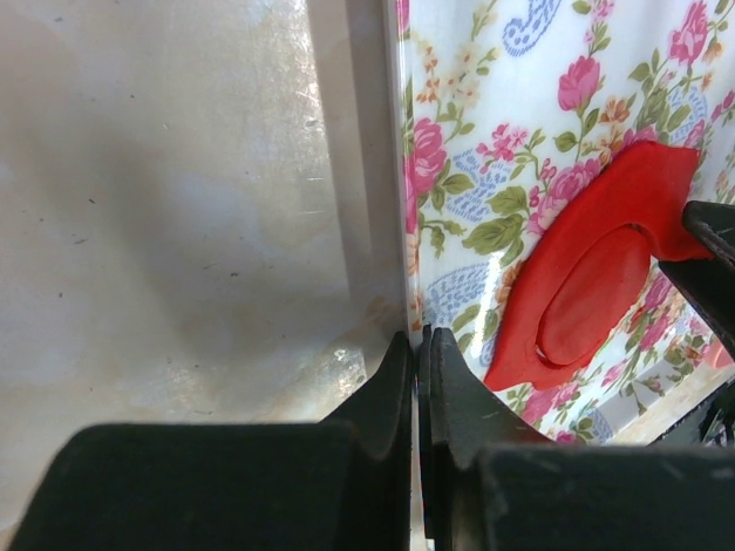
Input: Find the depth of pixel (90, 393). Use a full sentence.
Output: In this image, the depth of pixel (90, 393) is roughly 0.109 metres.
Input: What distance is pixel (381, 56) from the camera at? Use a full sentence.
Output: Measured from the camera, pixel (381, 56) is 0.101 metres away.
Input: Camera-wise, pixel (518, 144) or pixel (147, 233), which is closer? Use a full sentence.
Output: Between pixel (518, 144) and pixel (147, 233), the one more in the foreground is pixel (147, 233).
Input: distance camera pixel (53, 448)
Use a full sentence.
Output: From where the picture was taken, pixel (53, 448) is about 0.111 metres away.
